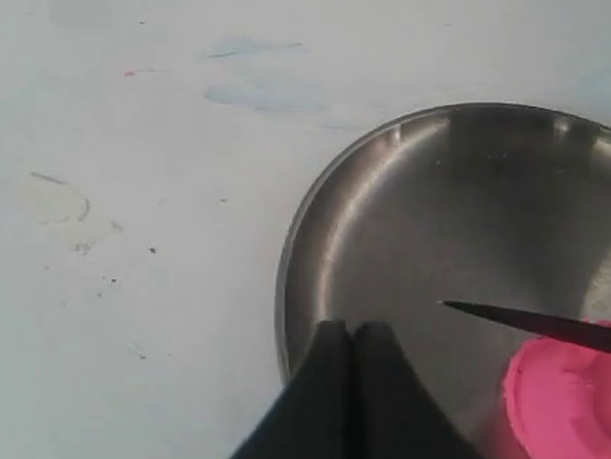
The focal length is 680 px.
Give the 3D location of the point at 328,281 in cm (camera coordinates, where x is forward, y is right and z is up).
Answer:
(28.7, 1.0, -2.2)

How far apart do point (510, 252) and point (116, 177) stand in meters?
0.184

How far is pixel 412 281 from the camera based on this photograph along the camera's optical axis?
0.972 feet

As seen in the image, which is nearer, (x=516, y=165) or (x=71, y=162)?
(x=71, y=162)

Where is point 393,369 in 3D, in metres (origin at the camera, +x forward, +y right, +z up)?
(0.097, 0.013, -0.020)

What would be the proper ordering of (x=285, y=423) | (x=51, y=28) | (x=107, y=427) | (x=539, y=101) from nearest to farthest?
(x=285, y=423), (x=107, y=427), (x=51, y=28), (x=539, y=101)

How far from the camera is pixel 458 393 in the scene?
0.881ft

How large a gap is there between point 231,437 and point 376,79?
21.9 centimetres

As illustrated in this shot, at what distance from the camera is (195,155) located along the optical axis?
328 mm

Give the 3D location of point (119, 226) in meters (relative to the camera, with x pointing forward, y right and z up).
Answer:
(0.297, -0.079, 0.002)

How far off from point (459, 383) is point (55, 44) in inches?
10.29

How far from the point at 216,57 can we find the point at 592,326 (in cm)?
23.6

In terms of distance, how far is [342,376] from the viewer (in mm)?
96

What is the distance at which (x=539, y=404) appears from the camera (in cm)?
25.5

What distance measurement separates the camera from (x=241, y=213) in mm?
312

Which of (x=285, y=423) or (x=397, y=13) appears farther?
(x=397, y=13)

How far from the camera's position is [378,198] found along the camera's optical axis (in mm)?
319

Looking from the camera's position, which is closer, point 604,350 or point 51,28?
point 604,350

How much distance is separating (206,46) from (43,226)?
5.61 inches

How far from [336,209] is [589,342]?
11.7 centimetres

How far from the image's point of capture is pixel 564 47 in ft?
1.420

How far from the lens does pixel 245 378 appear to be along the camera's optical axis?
26.5cm

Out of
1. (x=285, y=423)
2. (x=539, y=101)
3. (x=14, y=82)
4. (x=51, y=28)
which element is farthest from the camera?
(x=539, y=101)
